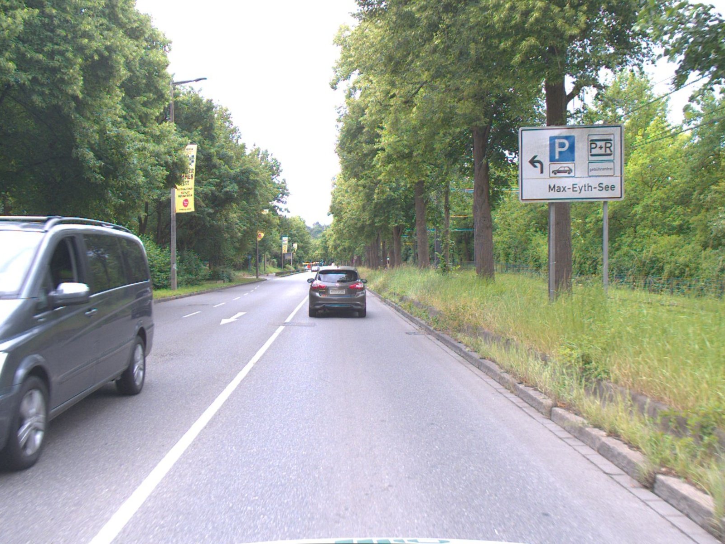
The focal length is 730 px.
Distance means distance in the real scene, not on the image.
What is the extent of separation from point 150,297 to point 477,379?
4.48 m

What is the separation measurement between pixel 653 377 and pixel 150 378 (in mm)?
5996

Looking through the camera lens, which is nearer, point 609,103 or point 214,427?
point 214,427

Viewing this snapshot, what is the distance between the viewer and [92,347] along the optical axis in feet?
22.4

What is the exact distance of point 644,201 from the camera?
4589 cm

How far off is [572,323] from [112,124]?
58.9 feet

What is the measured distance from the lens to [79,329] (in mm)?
6511

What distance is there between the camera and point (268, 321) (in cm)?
2026

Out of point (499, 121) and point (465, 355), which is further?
point (499, 121)

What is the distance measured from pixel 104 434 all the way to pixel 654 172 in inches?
1783

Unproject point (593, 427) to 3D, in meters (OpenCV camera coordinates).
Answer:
(2.09, 1.34, 6.64)

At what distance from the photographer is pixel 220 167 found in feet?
153

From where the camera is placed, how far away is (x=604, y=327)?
333 inches

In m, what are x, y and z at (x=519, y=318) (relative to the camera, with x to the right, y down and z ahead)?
(2.51, 0.72, 11.77)

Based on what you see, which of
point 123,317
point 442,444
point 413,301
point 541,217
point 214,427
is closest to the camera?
point 442,444

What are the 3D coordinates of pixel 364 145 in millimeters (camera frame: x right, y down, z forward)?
(114, -6231, 37918)

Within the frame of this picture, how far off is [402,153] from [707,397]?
24564mm

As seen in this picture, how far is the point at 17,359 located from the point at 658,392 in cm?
546

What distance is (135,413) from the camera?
7.52 metres

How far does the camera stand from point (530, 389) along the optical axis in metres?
8.65

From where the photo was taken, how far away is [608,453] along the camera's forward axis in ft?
20.0

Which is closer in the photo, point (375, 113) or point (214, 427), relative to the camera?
point (214, 427)

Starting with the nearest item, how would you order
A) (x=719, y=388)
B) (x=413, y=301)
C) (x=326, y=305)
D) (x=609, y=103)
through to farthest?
(x=719, y=388), (x=609, y=103), (x=326, y=305), (x=413, y=301)
